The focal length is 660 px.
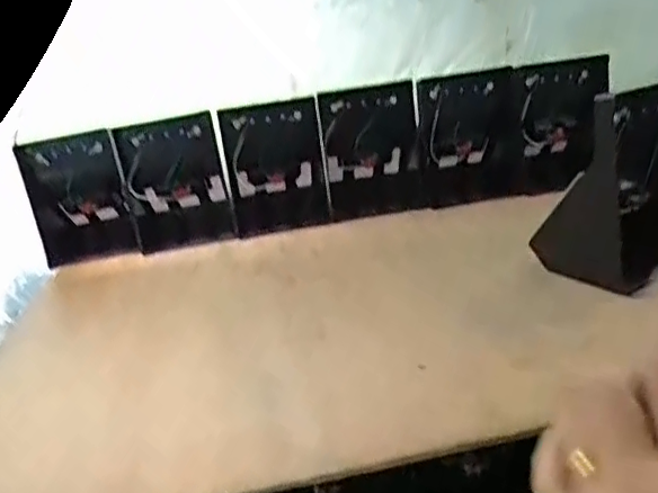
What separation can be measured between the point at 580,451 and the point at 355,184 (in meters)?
0.502

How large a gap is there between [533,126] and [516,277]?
0.229m

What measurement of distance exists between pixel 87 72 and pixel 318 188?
44.1 cm

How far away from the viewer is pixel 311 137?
2.164 feet

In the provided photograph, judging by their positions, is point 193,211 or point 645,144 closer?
point 645,144

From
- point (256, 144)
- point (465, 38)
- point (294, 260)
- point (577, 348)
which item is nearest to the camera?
point (577, 348)

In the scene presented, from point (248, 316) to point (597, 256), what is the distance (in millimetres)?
284

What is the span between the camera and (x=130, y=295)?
1.782ft

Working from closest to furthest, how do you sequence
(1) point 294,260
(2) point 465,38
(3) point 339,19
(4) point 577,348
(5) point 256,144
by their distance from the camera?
(4) point 577,348 → (1) point 294,260 → (5) point 256,144 → (2) point 465,38 → (3) point 339,19

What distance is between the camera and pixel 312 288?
0.511 m

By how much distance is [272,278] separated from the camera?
1.796ft

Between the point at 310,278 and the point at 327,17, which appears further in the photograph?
the point at 327,17

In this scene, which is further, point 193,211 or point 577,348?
point 193,211

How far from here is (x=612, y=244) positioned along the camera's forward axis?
0.518 metres

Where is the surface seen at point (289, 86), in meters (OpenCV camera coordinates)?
(-0.050, -0.203, 0.835)

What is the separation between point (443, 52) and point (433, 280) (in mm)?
360

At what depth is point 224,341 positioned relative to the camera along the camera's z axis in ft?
1.494

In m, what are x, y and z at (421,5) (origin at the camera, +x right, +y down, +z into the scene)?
(0.102, -0.266, 0.729)

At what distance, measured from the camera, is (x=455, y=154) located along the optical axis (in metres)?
0.694

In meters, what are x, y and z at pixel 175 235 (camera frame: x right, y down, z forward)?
(-0.173, -0.012, 0.745)

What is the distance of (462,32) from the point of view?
72.8 cm

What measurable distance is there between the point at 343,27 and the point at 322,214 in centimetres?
25.2

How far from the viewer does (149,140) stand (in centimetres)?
64.2
